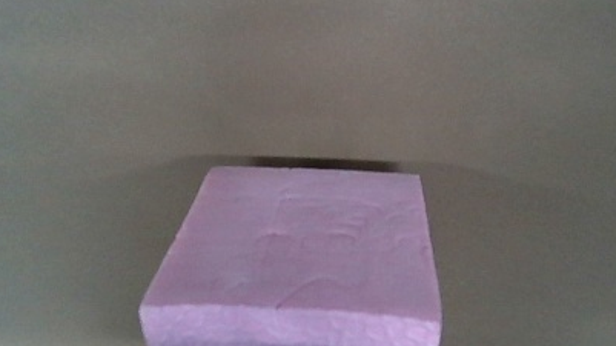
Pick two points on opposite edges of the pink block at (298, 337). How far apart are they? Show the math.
Actual size ≈ 5.8 cm
Opposite edges: (145, 337), (438, 337)
Size in the image = 438 - 145 = 293 px
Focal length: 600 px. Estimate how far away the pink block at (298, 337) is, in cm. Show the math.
Depth = focal length · actual size / size in the image = 600 · 5.8 / 293 = 11.9 cm
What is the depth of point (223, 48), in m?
0.164
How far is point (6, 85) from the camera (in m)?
0.171
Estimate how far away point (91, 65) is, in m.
0.168
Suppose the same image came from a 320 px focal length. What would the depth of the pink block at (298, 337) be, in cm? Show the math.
Depth = focal length · actual size / size in the image = 320 · 5.8 / 293 = 6.3 cm
